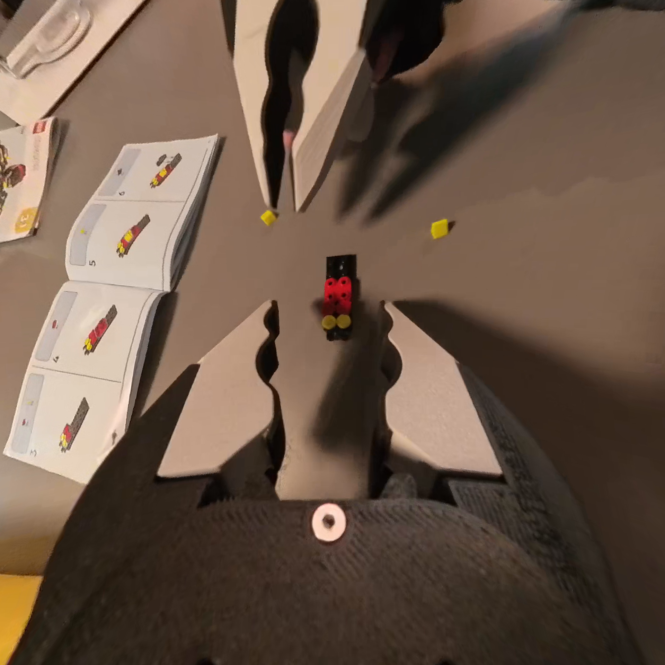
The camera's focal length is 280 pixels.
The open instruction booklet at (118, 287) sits 20.5 centimetres from the camera.
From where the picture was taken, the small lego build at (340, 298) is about 16.1 centimetres away.
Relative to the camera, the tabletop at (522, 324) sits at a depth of 14.2 centimetres.
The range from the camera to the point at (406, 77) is 19.9 centimetres.
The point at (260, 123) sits 12.9 centimetres from the camera.
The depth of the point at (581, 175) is 15.3 centimetres.
